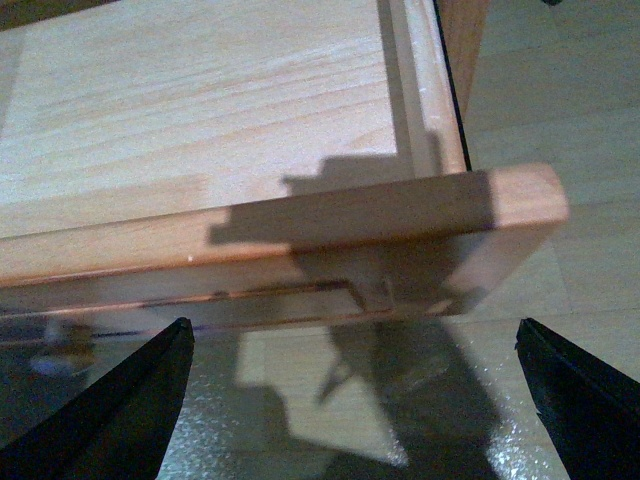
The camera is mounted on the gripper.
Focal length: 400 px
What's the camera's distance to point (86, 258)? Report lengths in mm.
110 millimeters

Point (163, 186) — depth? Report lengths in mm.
226 millimeters

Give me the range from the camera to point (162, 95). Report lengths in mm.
250 millimeters

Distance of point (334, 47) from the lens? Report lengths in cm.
23.4 centimeters

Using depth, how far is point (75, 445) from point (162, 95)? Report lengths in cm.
23.6 centimeters

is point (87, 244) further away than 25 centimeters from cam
No

